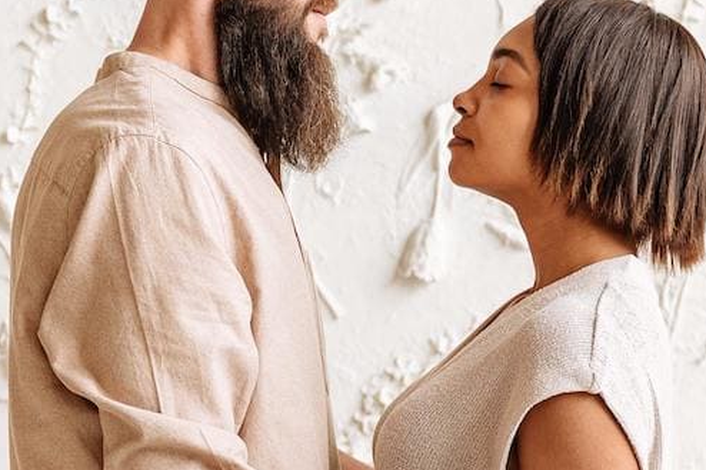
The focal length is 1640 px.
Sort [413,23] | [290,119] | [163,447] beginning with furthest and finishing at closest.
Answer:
[413,23]
[290,119]
[163,447]

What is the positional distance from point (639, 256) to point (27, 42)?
1.18m

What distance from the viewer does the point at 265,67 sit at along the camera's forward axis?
1563 millimetres

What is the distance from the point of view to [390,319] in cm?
244

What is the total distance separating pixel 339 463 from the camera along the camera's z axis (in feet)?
5.46

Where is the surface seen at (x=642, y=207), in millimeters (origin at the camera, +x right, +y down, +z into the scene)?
(266, -25, 1509)

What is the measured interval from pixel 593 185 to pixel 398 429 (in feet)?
0.96

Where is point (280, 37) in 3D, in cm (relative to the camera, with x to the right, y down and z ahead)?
(-7, -19, 157)

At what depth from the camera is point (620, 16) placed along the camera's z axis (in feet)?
5.01

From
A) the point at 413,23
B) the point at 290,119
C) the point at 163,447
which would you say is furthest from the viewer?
the point at 413,23

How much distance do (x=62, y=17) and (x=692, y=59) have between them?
3.93ft

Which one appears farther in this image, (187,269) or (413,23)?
(413,23)

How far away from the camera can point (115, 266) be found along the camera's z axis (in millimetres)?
1404

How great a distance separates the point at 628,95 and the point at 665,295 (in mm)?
981

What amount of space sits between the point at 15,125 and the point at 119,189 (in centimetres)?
108

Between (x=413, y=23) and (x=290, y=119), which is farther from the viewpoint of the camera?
(x=413, y=23)

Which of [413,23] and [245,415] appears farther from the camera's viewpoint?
[413,23]

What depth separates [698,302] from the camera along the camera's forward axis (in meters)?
2.45

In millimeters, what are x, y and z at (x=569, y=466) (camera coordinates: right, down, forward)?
(181, 193, 1384)

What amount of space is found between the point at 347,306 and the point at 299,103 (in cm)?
89

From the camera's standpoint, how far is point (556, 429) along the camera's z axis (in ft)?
4.57

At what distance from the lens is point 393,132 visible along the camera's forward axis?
8.01ft

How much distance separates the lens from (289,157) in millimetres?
1632
